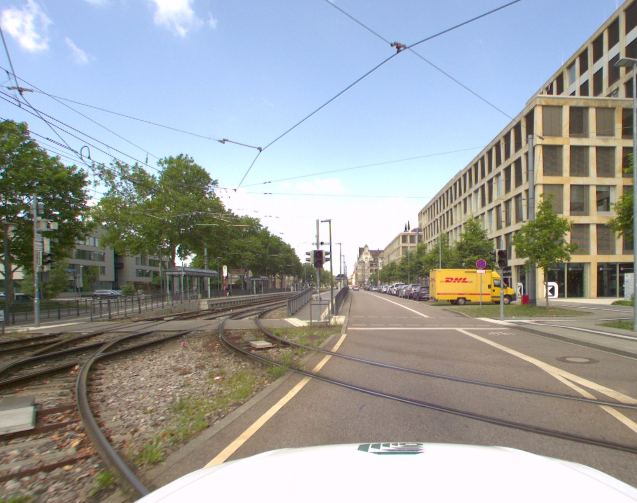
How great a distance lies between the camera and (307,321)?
14744 millimetres

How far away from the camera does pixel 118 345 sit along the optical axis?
12.7m

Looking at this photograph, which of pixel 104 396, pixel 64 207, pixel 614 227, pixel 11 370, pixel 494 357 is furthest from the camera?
pixel 64 207

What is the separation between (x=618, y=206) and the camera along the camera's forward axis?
1304 centimetres

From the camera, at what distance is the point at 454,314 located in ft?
58.9

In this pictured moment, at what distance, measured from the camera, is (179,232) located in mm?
56439

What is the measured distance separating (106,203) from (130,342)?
47.0m

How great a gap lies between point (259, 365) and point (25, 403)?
10.3ft

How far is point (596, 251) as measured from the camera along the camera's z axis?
34.5m

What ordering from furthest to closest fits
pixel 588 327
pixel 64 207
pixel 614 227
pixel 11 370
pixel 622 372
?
pixel 64 207 → pixel 614 227 → pixel 588 327 → pixel 11 370 → pixel 622 372

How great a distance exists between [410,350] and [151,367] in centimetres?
541

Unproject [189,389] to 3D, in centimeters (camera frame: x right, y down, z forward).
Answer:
(-177, 194, 587)

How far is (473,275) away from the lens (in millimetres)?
29385

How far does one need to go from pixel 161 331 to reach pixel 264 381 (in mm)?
10309

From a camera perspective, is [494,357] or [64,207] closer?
[494,357]

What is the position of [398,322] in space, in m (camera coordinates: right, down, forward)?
(2.95, 2.53, 14.00)

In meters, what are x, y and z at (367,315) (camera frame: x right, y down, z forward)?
(2.21, 2.77, 17.00)

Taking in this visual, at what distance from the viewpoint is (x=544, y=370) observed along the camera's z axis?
228 inches

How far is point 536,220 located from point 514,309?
20.2 feet

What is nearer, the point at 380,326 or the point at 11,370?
the point at 11,370

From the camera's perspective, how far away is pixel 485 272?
29.3m

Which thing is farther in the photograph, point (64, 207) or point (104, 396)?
point (64, 207)

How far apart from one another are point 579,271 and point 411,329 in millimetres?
39754
